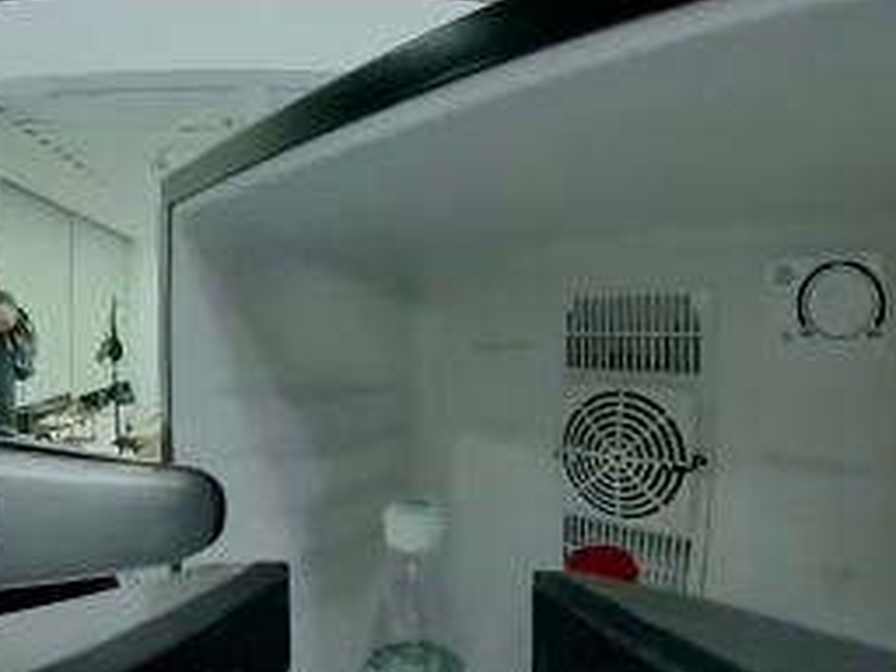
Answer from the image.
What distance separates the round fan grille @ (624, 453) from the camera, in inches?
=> 11.6 inches
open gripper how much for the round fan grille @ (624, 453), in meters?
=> 0.079 meters
